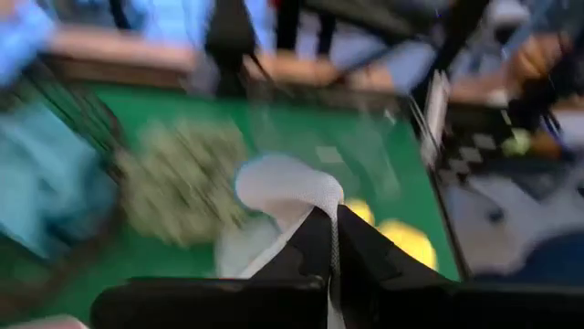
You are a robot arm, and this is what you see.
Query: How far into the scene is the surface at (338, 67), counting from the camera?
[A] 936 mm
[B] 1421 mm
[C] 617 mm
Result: [C]
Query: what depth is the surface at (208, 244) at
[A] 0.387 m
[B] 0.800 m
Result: [A]
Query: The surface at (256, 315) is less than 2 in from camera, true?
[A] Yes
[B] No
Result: [A]
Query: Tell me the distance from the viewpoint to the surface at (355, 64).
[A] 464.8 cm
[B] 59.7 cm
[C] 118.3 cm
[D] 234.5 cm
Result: [B]
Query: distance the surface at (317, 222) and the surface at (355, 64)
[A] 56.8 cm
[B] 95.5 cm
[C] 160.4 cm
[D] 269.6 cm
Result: [A]
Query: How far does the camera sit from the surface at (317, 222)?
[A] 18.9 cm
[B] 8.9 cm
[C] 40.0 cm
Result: [B]
